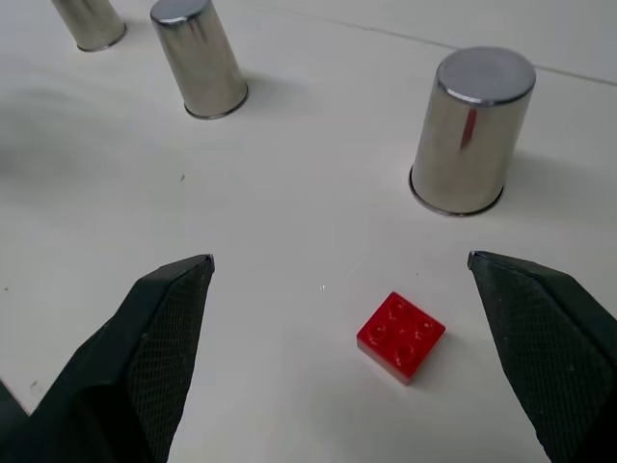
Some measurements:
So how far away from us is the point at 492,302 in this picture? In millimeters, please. 92 mm
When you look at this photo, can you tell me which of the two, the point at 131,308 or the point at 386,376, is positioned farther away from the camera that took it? the point at 386,376
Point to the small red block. 402,336
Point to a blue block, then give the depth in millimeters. not in frame
